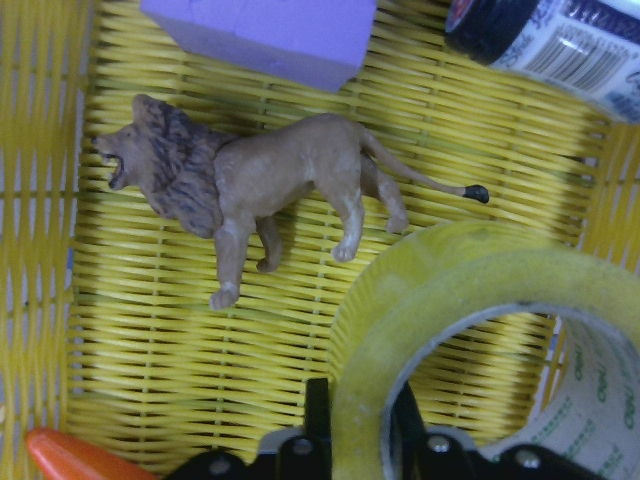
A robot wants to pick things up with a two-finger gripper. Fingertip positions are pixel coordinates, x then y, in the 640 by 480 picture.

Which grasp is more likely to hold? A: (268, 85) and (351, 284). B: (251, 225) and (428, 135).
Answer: A

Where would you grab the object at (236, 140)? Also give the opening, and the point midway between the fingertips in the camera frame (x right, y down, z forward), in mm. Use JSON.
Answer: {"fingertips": [[275, 97], [341, 276]], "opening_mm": 76, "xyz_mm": [-5, -20, 185]}

